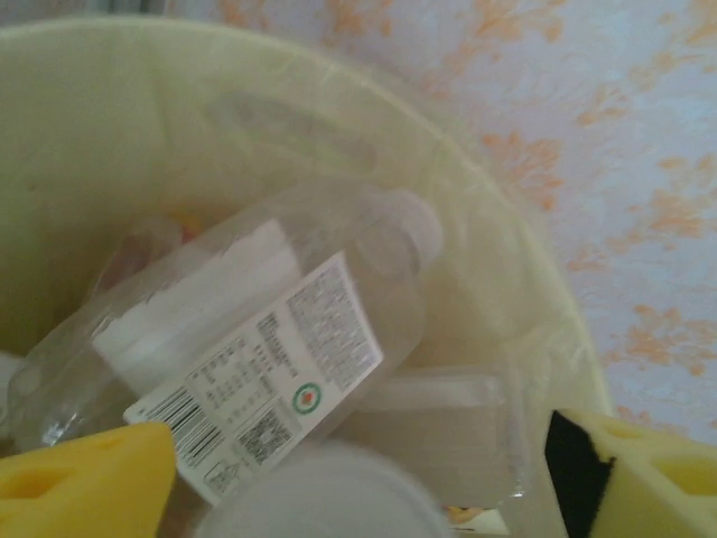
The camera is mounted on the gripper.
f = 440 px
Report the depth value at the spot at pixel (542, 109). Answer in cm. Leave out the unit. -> 24.1
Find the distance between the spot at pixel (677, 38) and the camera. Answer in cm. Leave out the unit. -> 19.6
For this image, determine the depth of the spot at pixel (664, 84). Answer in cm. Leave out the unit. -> 20.7
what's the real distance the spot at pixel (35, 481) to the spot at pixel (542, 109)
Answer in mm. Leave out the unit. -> 261
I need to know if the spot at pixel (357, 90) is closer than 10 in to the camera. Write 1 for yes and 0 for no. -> 1
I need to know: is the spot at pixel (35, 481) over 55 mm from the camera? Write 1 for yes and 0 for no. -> 1
